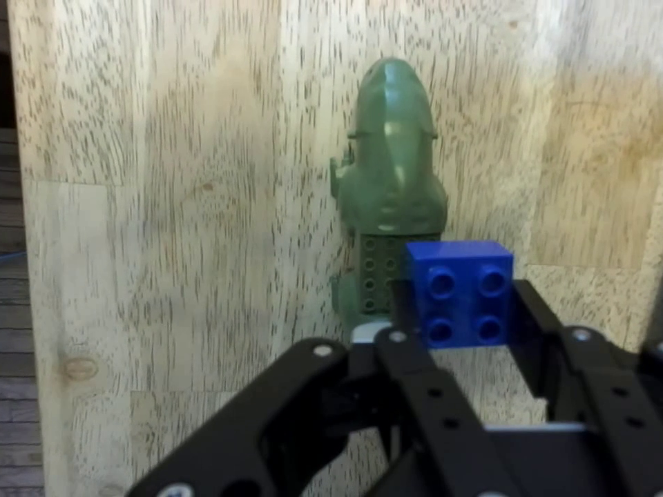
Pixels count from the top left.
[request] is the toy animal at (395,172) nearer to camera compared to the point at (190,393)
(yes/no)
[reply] yes
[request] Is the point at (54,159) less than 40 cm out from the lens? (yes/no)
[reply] yes
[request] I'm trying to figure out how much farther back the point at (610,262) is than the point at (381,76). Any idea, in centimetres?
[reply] 6.4
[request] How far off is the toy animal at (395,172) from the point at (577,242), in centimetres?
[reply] 12.7
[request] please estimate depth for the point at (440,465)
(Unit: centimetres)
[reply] 7.5
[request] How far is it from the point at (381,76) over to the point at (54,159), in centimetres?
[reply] 14.4
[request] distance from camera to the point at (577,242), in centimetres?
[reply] 25.5
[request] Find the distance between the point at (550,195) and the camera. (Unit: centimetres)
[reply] 24.8
